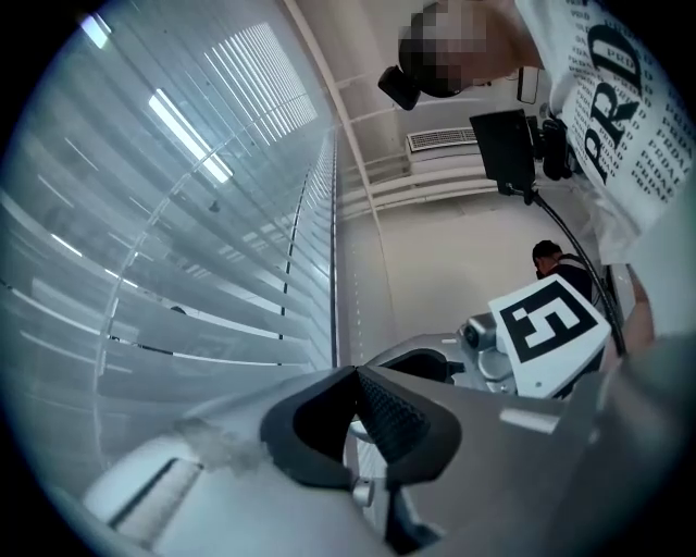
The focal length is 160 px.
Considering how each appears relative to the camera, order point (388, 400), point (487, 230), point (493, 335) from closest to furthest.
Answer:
point (388, 400) → point (493, 335) → point (487, 230)

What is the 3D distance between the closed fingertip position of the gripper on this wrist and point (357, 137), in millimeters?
1647

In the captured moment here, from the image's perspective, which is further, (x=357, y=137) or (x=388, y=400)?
(x=357, y=137)

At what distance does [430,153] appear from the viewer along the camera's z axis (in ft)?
3.498

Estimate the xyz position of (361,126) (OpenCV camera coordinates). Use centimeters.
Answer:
(9.5, -126.8, 107.8)

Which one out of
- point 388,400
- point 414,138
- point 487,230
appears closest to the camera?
point 388,400

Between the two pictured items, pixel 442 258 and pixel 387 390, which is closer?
pixel 387 390

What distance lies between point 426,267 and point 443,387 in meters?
1.446

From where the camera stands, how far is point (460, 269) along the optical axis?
1.256 metres

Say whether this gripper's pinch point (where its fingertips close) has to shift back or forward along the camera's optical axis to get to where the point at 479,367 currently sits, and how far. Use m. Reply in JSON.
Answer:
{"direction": "back", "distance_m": 0.023}

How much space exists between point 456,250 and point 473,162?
2.710 ft

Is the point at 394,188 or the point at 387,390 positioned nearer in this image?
the point at 387,390

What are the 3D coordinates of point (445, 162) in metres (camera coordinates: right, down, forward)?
(0.798, -0.975, 1.095)

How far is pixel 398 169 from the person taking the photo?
1.346 meters

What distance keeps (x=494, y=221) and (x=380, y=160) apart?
50.44 inches

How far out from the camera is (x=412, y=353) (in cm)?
13.9

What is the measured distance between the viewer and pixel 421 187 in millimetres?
1226

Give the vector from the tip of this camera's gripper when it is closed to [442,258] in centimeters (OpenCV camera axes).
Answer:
(80.7, -23.3, 123.1)

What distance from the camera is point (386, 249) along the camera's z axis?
1534 mm

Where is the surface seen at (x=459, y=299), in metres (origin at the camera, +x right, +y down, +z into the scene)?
(0.885, 0.172, 1.182)

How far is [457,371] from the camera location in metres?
0.110

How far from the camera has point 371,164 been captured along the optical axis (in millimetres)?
1341

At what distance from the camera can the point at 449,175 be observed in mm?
1120

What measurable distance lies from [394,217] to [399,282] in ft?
2.382

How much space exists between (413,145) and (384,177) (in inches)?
16.90

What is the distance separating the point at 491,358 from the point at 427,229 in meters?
1.632
